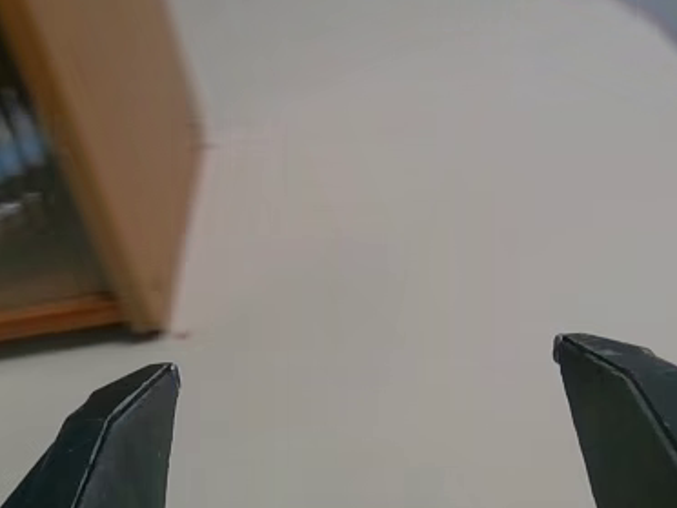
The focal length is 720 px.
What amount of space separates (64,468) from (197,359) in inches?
6.56

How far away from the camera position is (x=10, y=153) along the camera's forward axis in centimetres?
23.2

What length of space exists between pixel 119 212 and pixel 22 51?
0.06 meters

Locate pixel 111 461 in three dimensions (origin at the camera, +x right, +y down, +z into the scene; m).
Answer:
(-0.025, 0.023, 0.076)

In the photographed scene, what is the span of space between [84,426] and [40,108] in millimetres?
158

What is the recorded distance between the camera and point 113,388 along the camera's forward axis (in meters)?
0.09

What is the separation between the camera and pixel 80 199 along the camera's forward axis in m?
0.23

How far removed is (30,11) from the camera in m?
0.19

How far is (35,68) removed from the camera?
20.3 centimetres

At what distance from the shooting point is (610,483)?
88 mm

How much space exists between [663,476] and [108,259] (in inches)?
8.02

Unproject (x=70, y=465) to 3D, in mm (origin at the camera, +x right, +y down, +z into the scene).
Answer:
(-29, 23, 72)

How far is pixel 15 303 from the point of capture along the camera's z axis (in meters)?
0.26

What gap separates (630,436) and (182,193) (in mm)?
260

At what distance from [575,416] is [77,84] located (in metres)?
0.18

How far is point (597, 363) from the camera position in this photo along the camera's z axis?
0.301 ft

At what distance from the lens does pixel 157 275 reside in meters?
0.26

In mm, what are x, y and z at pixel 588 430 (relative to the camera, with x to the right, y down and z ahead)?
(34, 24, 97)
